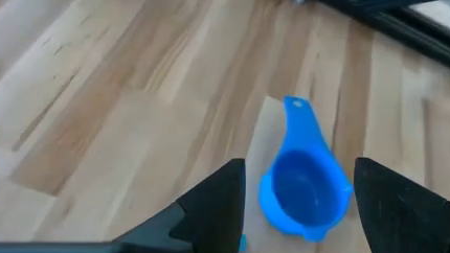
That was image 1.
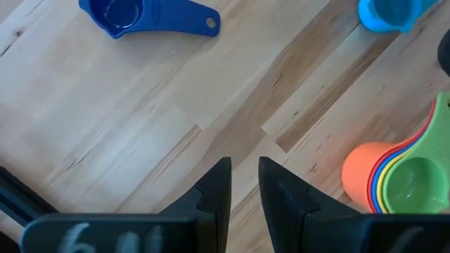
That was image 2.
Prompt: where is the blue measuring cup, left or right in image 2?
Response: Left.

